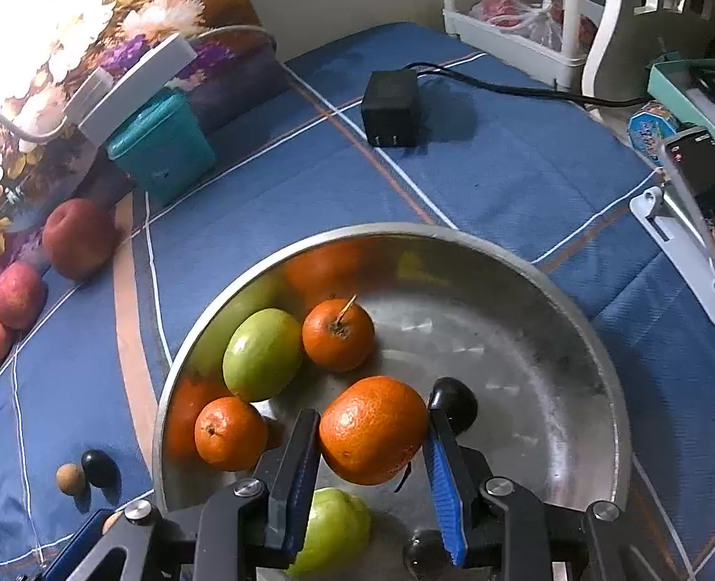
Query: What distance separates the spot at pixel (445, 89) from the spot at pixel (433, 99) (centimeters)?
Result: 2.2 centimeters
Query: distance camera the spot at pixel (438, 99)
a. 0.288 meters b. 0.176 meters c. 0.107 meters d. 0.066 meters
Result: a
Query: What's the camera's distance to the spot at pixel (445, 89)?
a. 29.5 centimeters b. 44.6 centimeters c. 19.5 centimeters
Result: a
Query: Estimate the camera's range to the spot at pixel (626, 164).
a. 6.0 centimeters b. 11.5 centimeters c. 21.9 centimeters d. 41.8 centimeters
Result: c
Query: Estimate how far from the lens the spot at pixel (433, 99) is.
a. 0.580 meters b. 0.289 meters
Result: b
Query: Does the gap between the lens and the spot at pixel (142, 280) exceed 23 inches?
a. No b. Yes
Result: a
